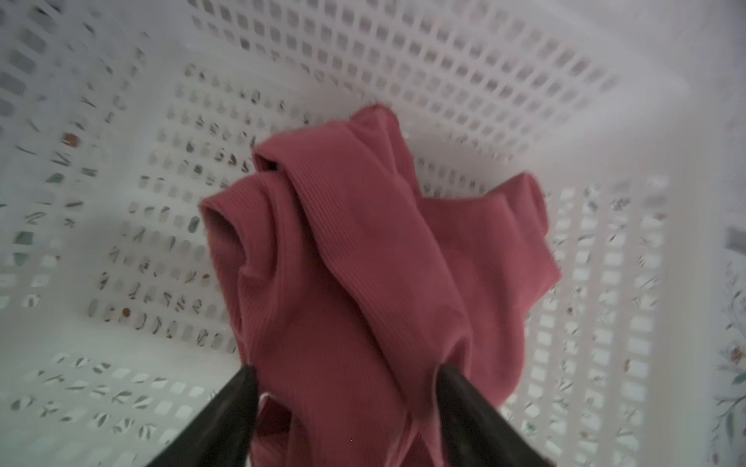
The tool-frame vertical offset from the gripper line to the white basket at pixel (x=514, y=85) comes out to 9.1 centimetres up.
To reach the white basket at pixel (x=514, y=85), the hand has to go right.
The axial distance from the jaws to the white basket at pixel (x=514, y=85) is 10.8 centimetres.
